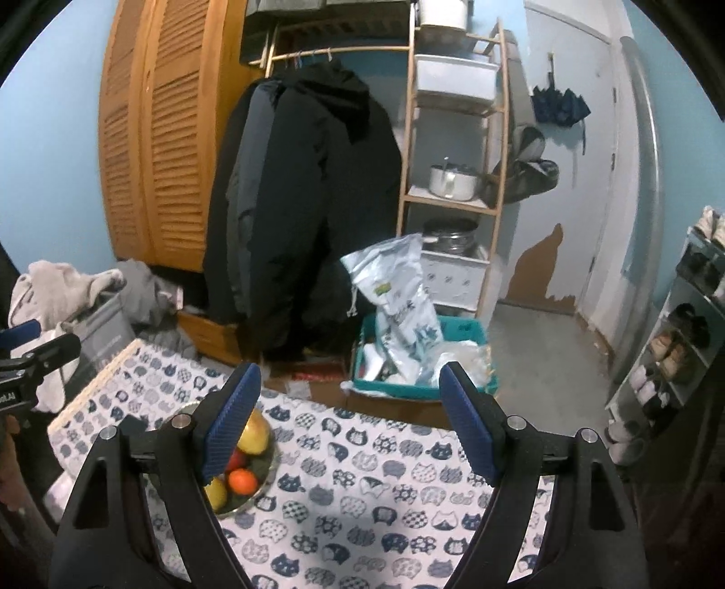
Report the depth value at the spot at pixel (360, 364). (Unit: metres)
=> 0.700
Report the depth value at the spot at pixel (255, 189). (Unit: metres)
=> 0.606
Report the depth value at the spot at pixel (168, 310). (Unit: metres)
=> 0.930
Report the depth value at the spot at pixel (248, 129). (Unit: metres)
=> 0.589
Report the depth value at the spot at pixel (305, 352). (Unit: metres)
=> 1.002
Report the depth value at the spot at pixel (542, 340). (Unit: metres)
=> 1.283
